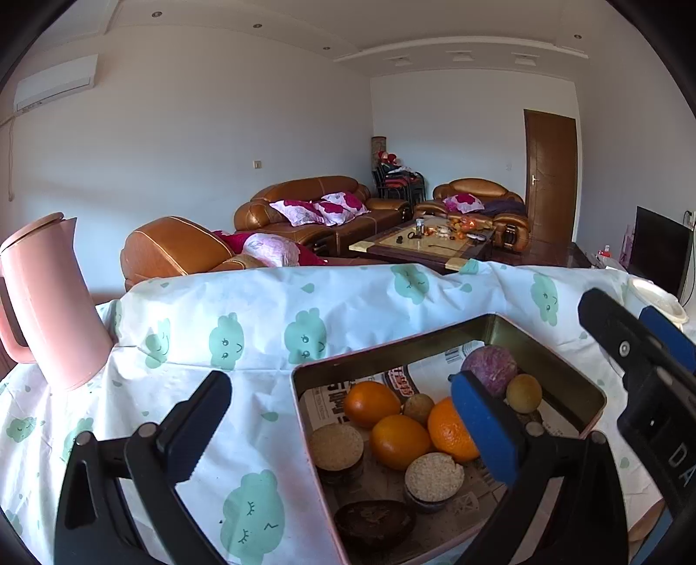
How far is the surface at (221, 187) located from the surface at (319, 199)? (in feet) -> 3.7
Quick one: the surface at (162, 146) or the surface at (510, 189), which is farther out from the camera? -> surface at (510, 189)
Please verify whether the lens is less than 5.2ft from the surface at (322, 186). -> No
The surface at (510, 189) from the surface at (451, 162), distance? (in feet) -> 3.4
